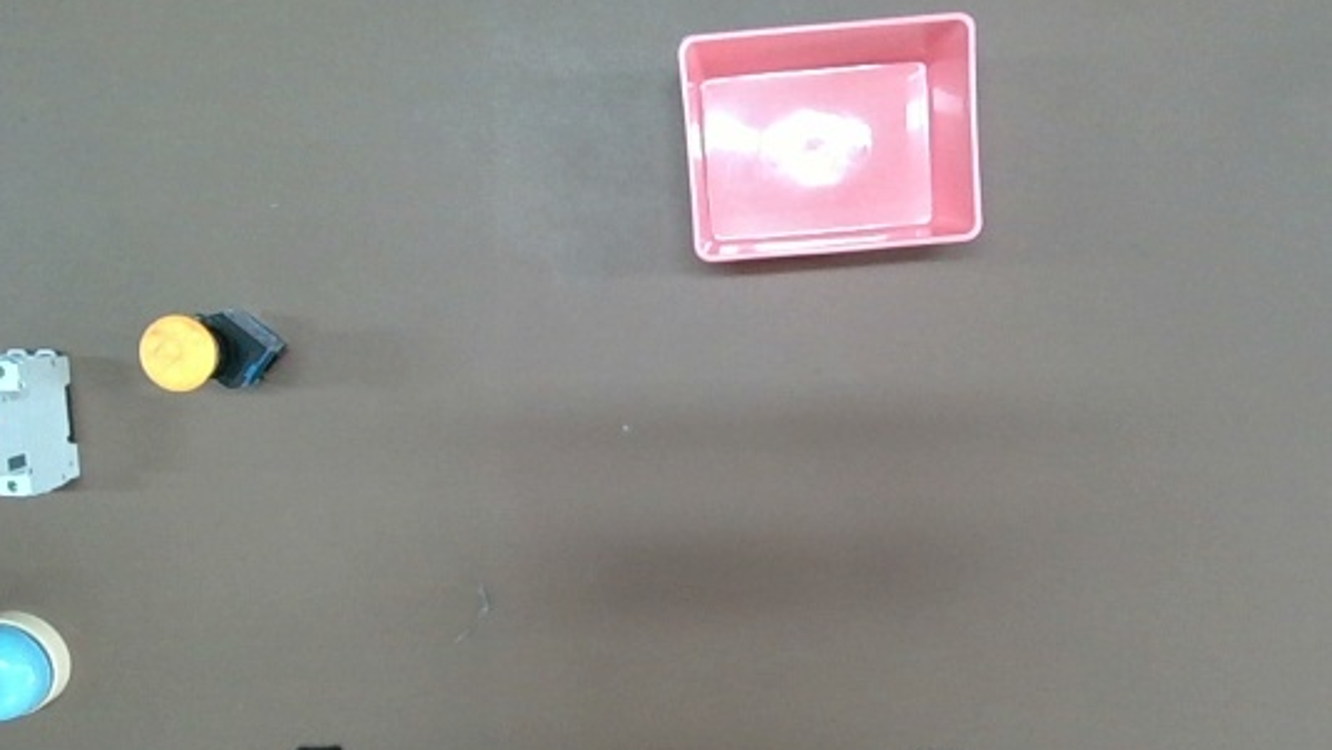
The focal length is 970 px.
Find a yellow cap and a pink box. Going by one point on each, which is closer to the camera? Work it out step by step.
Yellow cap: at (180, 355), depth ≈ 48.4 cm
Pink box: at (832, 138), depth ≈ 54.2 cm
Depths: 48.4 < 54.2
Answer: yellow cap
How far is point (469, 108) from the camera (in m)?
0.54
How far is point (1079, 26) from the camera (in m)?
0.53
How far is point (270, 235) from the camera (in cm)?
55.2
